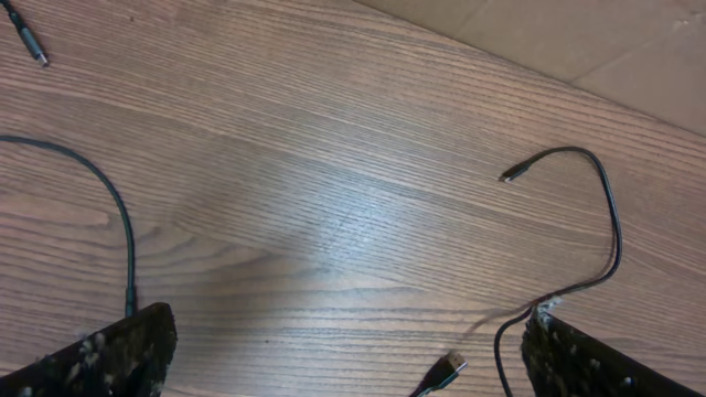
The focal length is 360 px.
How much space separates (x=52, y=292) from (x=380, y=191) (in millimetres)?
278

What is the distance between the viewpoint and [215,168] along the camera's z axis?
1.011 feet

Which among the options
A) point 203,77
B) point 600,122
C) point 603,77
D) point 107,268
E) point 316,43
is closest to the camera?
point 107,268

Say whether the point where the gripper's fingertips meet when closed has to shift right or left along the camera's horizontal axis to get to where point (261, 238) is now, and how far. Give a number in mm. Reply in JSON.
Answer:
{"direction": "left", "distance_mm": 79}

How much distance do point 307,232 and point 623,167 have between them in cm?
36.4

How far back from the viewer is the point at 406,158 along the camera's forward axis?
347 millimetres

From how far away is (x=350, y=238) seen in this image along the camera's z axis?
329 millimetres

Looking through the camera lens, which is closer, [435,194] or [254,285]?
[254,285]

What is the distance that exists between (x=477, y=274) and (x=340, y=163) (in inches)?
6.82

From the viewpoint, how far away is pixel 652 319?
396 millimetres

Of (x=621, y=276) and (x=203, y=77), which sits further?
(x=621, y=276)

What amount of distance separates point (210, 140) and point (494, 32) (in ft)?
0.939

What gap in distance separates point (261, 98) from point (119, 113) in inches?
4.59

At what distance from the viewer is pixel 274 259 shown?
31.3 centimetres

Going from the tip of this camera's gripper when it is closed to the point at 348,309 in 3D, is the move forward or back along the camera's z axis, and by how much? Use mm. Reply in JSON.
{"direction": "forward", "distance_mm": 229}

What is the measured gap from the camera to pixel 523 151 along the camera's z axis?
0.376 meters

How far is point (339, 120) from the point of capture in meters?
0.335

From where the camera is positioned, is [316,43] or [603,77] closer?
[316,43]

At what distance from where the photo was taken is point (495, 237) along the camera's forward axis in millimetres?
361

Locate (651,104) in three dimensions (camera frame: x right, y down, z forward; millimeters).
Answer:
(331, -107, 395)

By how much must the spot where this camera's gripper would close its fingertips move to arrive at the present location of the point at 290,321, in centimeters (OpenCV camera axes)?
(-5.4, 7.2, 21.7)

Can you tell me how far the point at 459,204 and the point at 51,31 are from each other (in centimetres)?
38.4

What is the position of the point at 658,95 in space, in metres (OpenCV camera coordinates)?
(0.324, -0.112, 0.378)

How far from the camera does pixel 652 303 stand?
39.7cm

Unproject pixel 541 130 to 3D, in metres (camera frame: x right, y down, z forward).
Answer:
(0.201, -0.074, 0.383)

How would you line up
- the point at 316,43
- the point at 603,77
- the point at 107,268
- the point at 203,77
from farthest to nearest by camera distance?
the point at 603,77
the point at 316,43
the point at 203,77
the point at 107,268

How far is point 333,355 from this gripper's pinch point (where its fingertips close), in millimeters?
246
